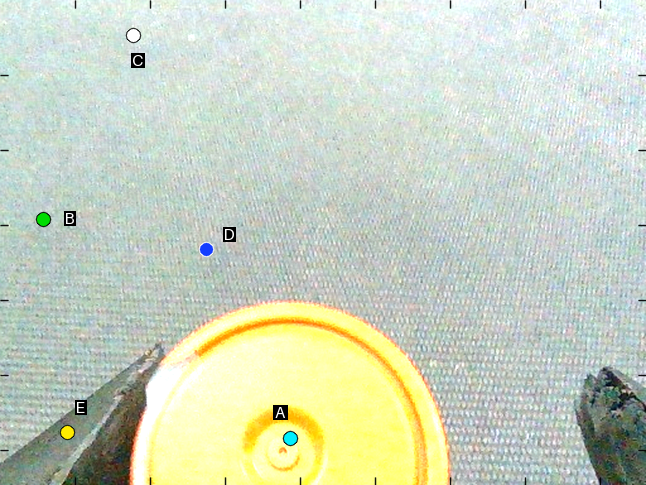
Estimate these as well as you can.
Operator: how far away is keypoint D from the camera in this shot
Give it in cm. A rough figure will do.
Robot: around 18 cm
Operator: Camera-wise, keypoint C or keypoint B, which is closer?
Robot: keypoint B
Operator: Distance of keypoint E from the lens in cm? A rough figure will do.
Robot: around 7 cm
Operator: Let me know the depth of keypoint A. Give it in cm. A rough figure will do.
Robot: around 7 cm
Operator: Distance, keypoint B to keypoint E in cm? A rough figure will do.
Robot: around 15 cm
